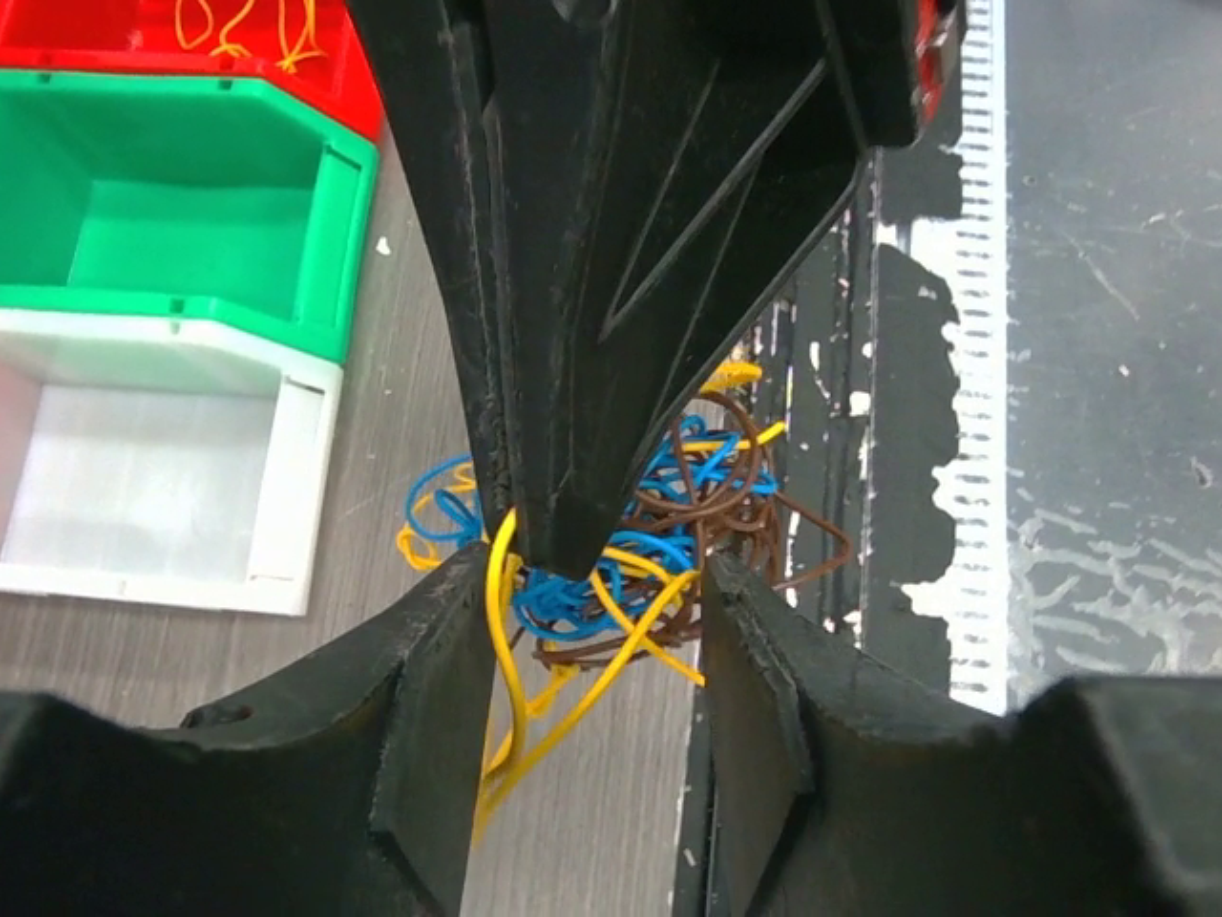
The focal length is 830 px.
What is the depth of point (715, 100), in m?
0.109
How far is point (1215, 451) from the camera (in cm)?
40.3
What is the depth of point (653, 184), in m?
0.105
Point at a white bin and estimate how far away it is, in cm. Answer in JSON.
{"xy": [94, 457], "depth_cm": 42.2}
